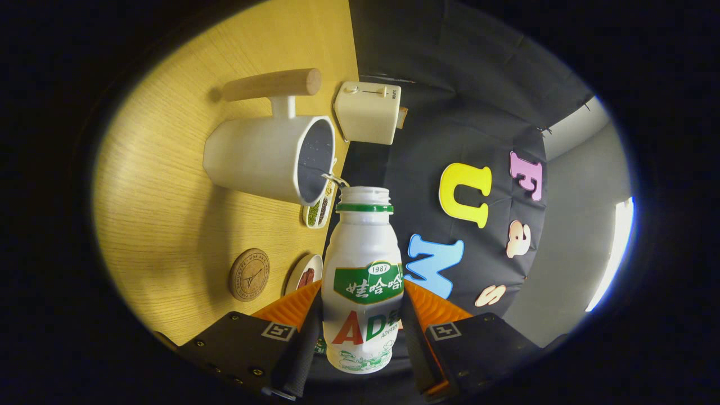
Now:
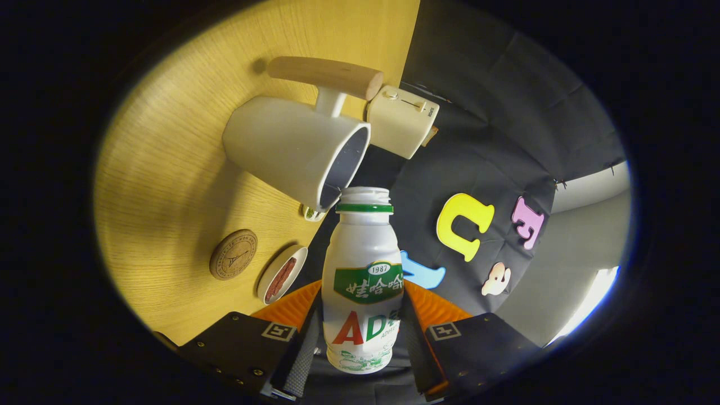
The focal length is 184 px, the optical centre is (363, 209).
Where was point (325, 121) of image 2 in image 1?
[284, 124]
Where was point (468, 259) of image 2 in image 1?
[481, 225]
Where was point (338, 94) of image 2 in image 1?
[288, 98]
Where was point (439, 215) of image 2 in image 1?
[438, 189]
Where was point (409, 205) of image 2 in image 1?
[407, 188]
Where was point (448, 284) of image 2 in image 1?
[471, 256]
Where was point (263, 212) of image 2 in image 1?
[265, 229]
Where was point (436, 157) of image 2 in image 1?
[418, 137]
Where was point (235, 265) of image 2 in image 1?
[254, 285]
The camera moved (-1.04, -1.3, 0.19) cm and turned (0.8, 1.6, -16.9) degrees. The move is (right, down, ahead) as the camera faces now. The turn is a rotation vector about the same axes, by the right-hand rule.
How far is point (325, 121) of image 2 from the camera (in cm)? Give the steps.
Same point in image 1: (284, 124)
Lens distortion: too large to triangulate
Estimated depth ≈ 9.4 cm
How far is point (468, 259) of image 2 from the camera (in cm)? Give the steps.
Same point in image 1: (481, 225)
Lens distortion: too large to triangulate
Estimated depth ≈ 74.6 cm
